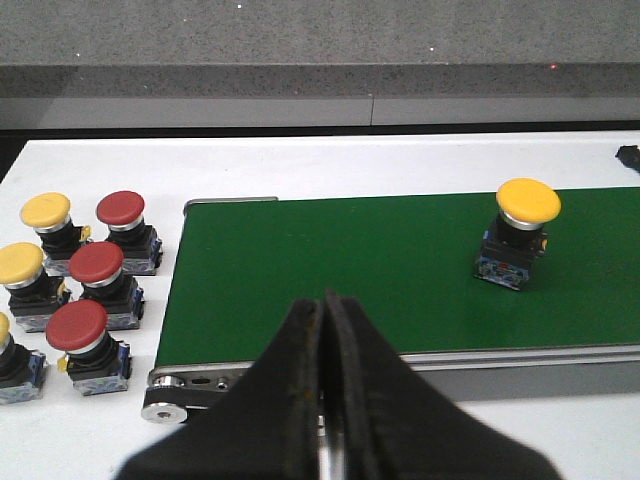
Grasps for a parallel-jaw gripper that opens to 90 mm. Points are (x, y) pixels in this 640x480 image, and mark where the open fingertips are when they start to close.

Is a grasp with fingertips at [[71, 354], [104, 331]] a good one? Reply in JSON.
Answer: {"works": false, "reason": "too_narrow"}

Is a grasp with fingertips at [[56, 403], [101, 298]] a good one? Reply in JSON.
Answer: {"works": false, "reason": "blocked"}

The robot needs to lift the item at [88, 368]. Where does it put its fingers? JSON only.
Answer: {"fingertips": [[26, 366], [151, 332]]}

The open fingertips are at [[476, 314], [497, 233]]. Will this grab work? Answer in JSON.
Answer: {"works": false, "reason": "finger_hits_object"}

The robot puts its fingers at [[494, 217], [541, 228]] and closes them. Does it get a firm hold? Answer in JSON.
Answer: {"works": false, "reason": "too_narrow"}

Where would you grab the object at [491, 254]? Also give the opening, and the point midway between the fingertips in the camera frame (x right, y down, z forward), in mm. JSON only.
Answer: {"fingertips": [[472, 213], [564, 244]], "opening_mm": 61, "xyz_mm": [134, 7, 338]}

